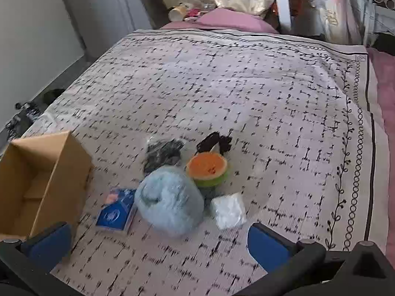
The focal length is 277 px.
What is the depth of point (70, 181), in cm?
41.9
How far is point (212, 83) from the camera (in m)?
0.59
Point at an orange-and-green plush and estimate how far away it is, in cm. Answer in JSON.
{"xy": [206, 169], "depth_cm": 37.8}
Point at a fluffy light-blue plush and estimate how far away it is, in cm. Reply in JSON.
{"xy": [169, 202], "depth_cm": 32.6}
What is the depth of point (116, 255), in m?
0.37
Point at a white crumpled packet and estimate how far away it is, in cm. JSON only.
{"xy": [228, 210], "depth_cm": 34.6}
